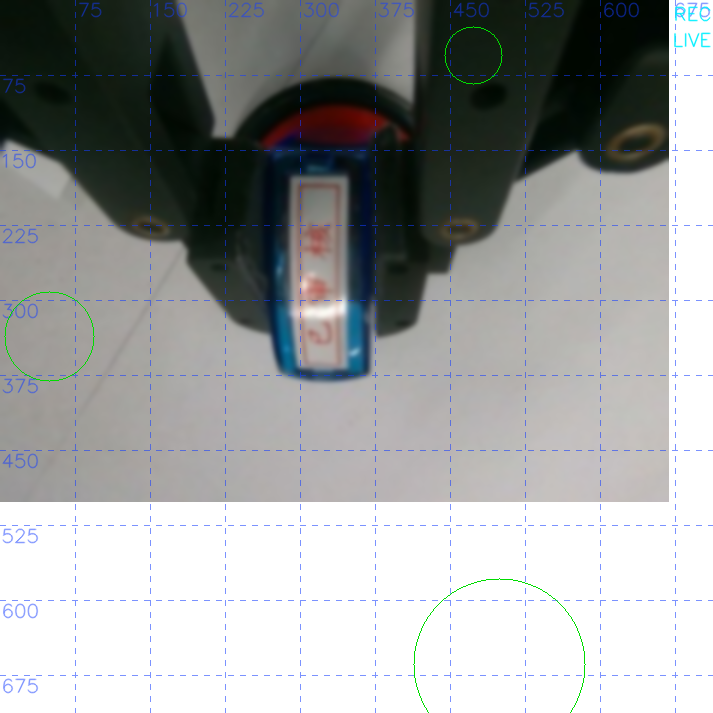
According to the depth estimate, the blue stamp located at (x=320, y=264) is 98 millimeters from the camera.
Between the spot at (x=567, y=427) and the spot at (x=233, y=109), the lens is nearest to the spot at (x=233, y=109).
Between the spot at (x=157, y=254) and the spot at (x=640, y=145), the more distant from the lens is the spot at (x=157, y=254).
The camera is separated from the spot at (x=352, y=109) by 124 millimeters.
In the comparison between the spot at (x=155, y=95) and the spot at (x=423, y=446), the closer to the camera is the spot at (x=155, y=95).
